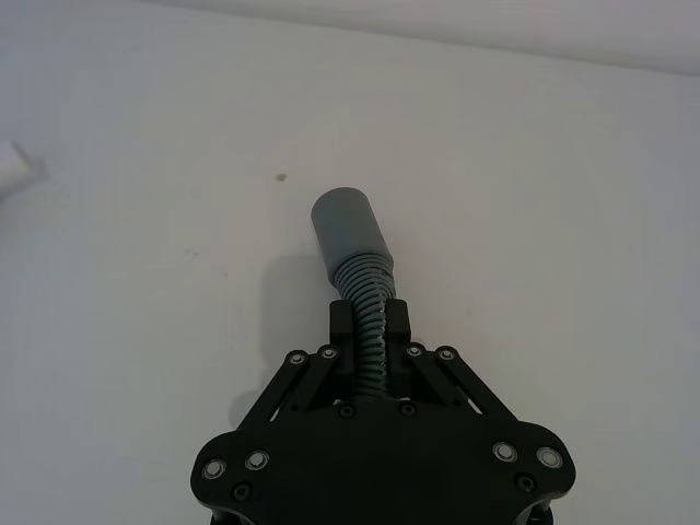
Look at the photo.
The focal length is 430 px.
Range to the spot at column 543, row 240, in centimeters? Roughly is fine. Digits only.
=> 19
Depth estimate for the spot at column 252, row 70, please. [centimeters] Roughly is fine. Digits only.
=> 27
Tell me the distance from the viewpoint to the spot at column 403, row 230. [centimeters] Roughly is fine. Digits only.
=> 20
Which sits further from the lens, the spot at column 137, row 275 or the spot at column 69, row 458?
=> spot at column 137, row 275
